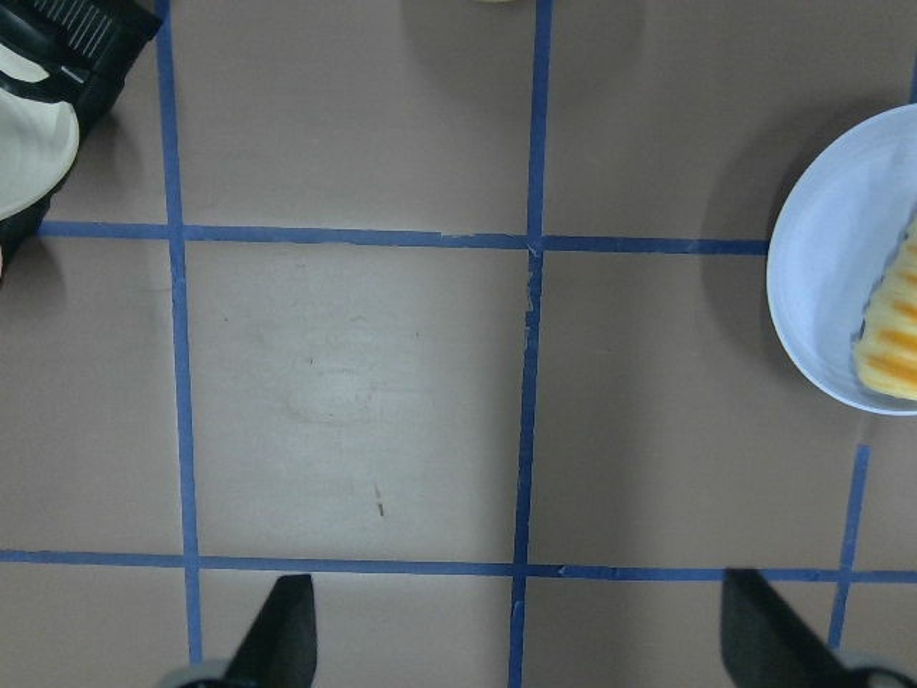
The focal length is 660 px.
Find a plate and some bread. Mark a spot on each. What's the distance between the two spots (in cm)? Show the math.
Plate: pixel (848, 211), depth ≈ 43.9 cm
Bread: pixel (886, 347), depth ≈ 42.5 cm
Offset in the image plane ≈ 9.2 cm
Depth offset = 43.9 − 42.5 = 1.4 cm
Distance = √(offset in the image plane² + depth offset²) = √(9.2² + 1.4²) = 9.3 cm
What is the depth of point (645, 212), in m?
0.440
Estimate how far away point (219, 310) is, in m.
0.452
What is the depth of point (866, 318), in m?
0.445
